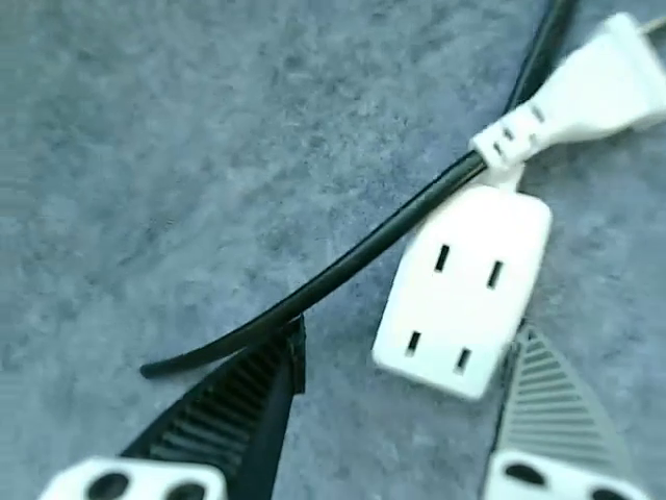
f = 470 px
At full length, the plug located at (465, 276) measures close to 0.048 metres.
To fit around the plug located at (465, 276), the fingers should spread 0.029 metres.
